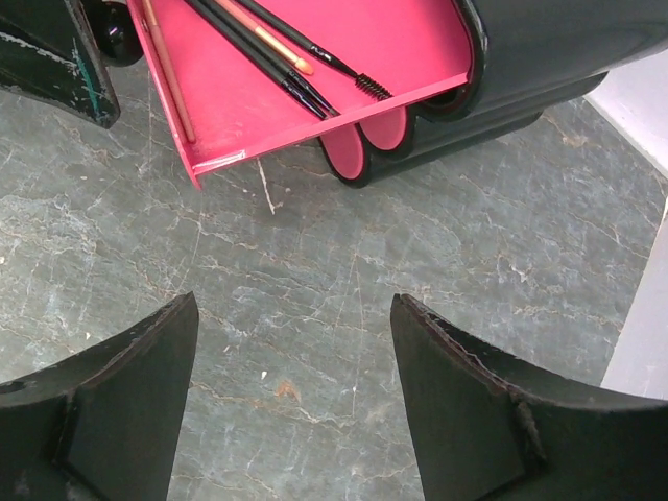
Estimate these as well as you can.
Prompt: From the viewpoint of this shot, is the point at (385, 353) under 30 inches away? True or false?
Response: True.

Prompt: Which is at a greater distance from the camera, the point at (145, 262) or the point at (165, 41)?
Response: The point at (145, 262).

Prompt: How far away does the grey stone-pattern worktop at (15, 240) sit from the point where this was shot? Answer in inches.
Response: Approximately 11.0 inches.

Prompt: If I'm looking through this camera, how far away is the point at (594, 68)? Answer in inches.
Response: Approximately 10.8 inches.

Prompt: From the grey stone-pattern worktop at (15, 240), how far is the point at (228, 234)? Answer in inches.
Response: Approximately 5.5 inches.

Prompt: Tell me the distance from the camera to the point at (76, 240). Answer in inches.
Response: Approximately 11.5 inches.

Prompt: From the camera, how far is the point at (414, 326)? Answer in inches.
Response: Approximately 4.8 inches.

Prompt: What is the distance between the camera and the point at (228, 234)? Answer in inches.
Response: Approximately 13.1 inches.

